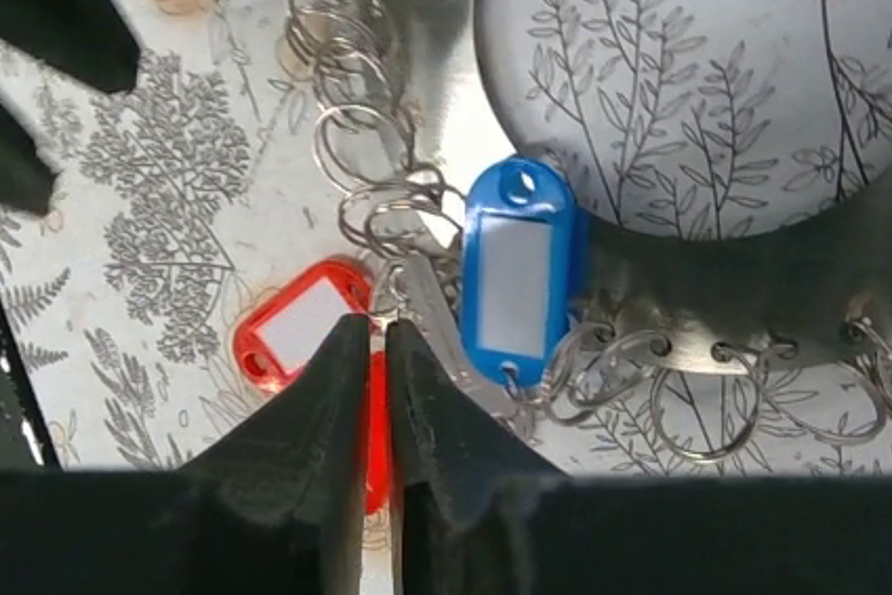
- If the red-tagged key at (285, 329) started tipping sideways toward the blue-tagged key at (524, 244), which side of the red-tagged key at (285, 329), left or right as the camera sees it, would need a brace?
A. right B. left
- A
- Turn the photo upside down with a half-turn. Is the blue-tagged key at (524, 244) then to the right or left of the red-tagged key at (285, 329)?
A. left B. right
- A
